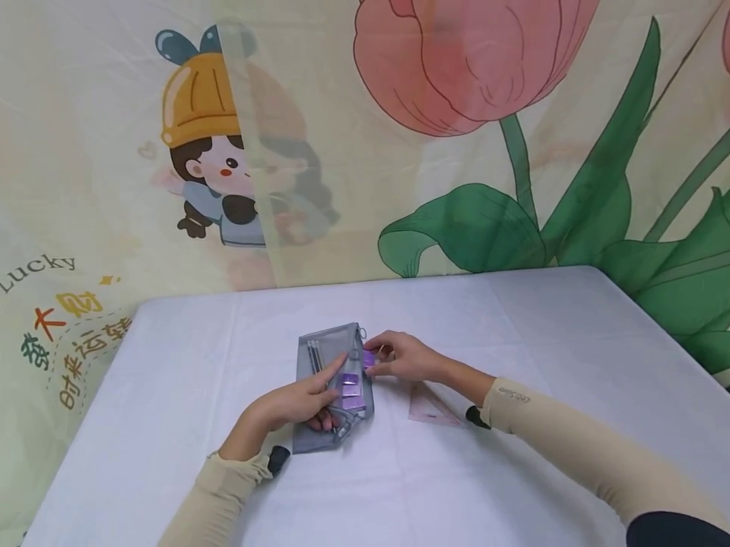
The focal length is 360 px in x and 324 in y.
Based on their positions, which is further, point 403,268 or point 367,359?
point 403,268

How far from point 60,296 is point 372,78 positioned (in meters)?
0.658

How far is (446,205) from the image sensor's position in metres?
0.625

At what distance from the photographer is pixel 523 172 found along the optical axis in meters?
0.593

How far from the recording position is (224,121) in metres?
0.488

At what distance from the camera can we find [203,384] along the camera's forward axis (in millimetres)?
575

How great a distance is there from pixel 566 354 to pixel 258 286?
59.4cm

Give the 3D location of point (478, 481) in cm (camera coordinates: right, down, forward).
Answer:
(14.6, 29.8, 47.1)

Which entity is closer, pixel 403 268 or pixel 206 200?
pixel 206 200

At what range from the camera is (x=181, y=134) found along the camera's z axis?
507 millimetres

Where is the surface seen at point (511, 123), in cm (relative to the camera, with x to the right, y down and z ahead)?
(21.1, -24.1, 53.2)

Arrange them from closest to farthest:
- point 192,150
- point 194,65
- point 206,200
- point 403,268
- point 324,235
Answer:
point 194,65 → point 192,150 → point 206,200 → point 324,235 → point 403,268

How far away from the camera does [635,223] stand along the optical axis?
2.368ft

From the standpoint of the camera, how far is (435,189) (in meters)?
0.596

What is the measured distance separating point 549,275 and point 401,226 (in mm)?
385

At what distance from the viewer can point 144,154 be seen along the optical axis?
0.525 meters

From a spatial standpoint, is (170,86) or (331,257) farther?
(331,257)

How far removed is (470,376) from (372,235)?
1.053 feet

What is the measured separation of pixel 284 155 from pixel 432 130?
219 millimetres

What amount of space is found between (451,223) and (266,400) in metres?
0.449

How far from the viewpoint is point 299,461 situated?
0.485 meters

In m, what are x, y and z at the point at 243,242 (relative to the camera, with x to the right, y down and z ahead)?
(-0.225, -0.064, 0.648)

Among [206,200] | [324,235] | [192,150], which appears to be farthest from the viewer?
[324,235]
